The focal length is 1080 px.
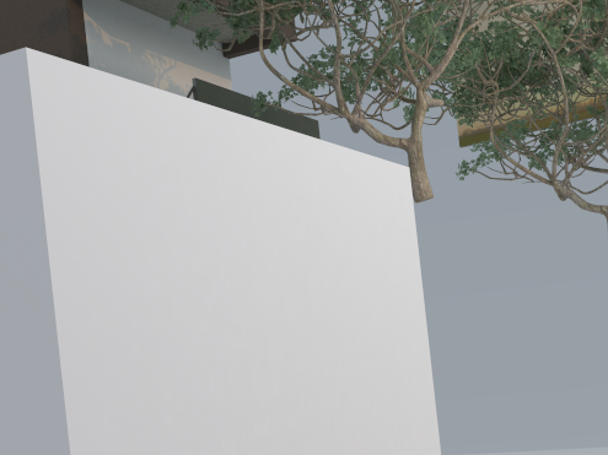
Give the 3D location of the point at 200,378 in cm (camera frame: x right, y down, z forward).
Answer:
(-44, 65, 462)

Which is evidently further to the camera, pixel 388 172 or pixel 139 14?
pixel 139 14

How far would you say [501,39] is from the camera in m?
14.3

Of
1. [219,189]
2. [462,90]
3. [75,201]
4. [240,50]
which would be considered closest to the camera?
[75,201]

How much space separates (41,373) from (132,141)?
1103mm

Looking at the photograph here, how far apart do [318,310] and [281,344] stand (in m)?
0.53

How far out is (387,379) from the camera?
22.0 ft

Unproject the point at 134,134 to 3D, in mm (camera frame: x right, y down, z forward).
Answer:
(-690, -379, 4439)

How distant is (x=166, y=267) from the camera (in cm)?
450

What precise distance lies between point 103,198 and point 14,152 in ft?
1.41

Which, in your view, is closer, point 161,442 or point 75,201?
point 75,201

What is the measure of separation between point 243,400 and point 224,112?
4.48 feet

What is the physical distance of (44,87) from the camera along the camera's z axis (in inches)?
154

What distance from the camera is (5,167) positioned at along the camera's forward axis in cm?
387

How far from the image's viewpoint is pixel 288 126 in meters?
13.2

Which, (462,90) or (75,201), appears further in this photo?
(462,90)

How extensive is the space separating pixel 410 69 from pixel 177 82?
14.1 ft

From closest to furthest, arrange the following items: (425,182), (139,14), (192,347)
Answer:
(192,347)
(425,182)
(139,14)

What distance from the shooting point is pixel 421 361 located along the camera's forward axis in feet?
24.2

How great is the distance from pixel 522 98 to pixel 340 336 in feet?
32.4

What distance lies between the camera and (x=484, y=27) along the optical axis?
2225cm

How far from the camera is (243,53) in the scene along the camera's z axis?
14.5 m

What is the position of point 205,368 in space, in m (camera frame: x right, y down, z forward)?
(-0.42, 0.61, 4.67)
